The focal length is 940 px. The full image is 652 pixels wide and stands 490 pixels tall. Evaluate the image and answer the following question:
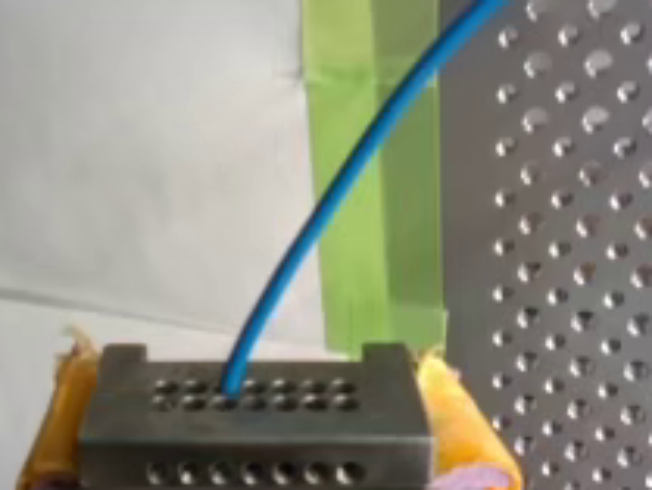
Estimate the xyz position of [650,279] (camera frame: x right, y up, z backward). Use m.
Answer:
(0.120, -0.013, -0.365)

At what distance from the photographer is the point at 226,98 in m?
0.375

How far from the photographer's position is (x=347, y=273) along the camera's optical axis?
0.391 m

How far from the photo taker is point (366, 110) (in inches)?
14.28

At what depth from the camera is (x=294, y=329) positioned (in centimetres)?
40.7

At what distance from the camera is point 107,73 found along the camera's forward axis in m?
0.385

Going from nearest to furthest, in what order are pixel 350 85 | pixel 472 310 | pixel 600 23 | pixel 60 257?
1. pixel 600 23
2. pixel 350 85
3. pixel 472 310
4. pixel 60 257

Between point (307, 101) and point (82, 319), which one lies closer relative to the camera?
point (307, 101)

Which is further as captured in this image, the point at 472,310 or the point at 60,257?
the point at 60,257

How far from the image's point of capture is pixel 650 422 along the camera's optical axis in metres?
0.384

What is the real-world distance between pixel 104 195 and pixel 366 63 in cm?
13.2

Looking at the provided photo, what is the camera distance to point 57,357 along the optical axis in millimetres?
451

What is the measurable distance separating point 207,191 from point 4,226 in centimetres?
10.8

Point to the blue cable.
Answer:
(354, 176)

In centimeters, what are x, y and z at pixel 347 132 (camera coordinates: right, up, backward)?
(0.8, 4.4, -36.8)

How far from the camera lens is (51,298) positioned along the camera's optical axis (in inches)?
17.26

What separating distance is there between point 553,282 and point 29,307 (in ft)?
0.793

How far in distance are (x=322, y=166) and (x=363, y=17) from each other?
60 mm
